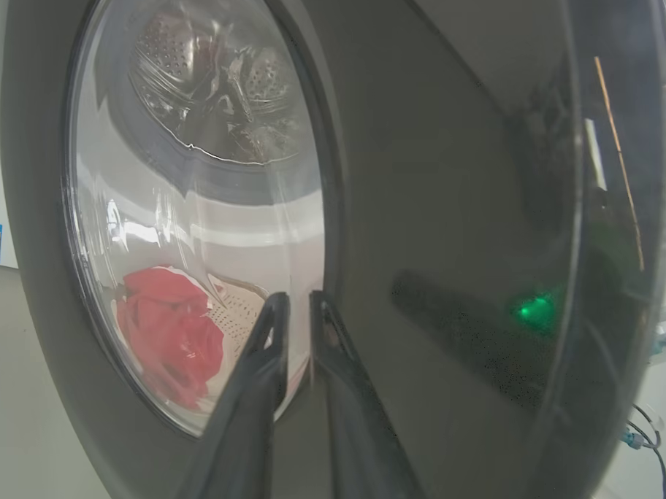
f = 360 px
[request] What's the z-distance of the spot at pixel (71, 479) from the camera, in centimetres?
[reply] I'd say 46.7 centimetres.
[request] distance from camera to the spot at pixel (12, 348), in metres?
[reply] Close to 0.505 metres.
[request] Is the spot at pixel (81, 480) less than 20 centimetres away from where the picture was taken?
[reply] no
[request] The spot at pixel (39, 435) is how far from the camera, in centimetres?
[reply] Estimated at 47.1 centimetres.
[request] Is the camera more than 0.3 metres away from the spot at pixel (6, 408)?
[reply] yes
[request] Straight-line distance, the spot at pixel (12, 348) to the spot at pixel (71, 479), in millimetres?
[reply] Estimated: 221 millimetres.
